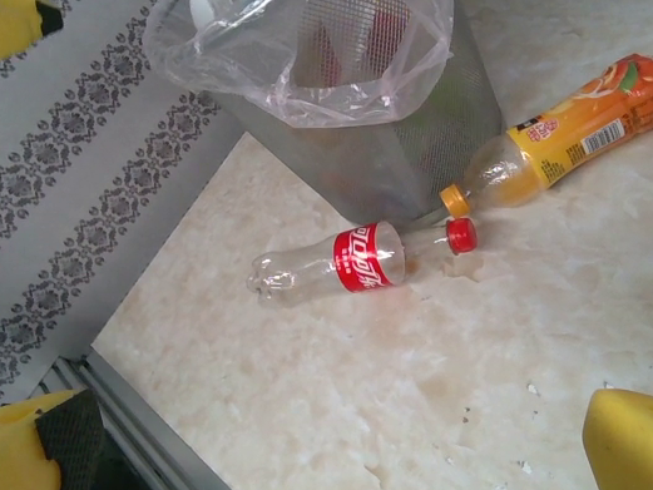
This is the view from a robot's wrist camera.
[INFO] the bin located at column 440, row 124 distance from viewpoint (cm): 43
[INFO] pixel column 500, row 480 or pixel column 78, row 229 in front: pixel column 500, row 480
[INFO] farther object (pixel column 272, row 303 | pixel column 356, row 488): pixel column 272, row 303
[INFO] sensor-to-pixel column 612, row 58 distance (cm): 48
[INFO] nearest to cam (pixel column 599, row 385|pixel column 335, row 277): pixel column 599, row 385
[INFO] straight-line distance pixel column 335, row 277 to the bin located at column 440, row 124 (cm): 18
